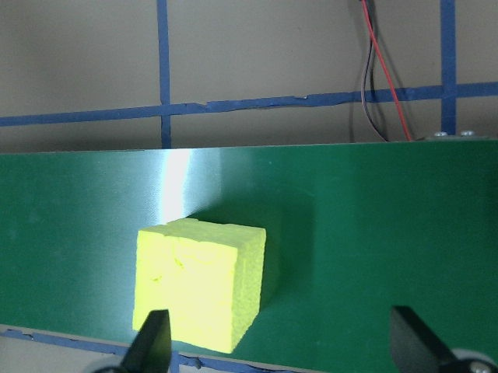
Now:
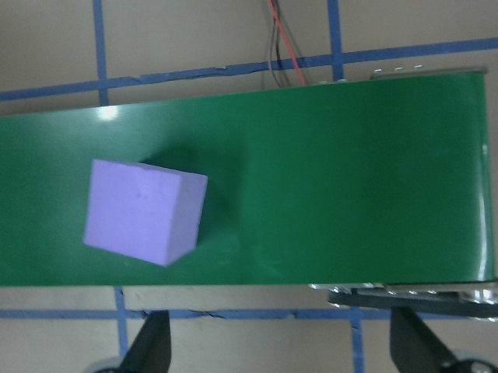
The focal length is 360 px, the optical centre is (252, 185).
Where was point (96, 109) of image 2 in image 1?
[160, 151]
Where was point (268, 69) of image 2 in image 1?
[360, 101]
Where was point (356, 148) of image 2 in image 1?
[484, 224]
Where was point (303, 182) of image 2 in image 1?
[408, 260]
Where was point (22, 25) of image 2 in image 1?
[82, 41]
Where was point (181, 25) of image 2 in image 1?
[256, 45]
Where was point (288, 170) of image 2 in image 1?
[389, 243]
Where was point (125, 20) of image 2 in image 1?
[193, 38]
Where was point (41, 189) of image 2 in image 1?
[98, 235]
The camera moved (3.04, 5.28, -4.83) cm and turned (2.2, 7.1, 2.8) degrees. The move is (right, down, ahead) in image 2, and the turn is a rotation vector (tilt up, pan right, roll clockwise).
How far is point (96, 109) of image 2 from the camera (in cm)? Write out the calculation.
Match in image 1: (160, 151)
Lens distortion: small
Without the rotation = (160, 151) rotated by (-2.2, -7.1, -2.8) degrees = (110, 170)
Disparity in y = 170 − 109 = 61 px
Pixels from centre = 170 − 185 = -15 px
Depth = (focal length × move down − pixels from centre × move ahead) / disparity = (360 × 5.28 − (-15) × (-4.83)) / 61 = (1900.8 − 72.45) / 61 = 1828.35 / 61 = 30.0 cm
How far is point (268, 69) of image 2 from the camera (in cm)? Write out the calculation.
Match in image 1: (360, 101)
Lens distortion: small
Without the rotation = (360, 101) rotated by (-2.2, -7.1, -2.8) degrees = (309, 114)
Disparity in y = 114 − 69 = 45 px
Pixels from centre = 114 − 185 = -71 px
Depth = (focal length × move down − pixels from centre × move ahead) / disparity = (360 × 5.28 − (-71) × (-4.83)) / 45 = (1900.8 − 342.93) / 45 = 1557.87 / 45 = 34.6 cm
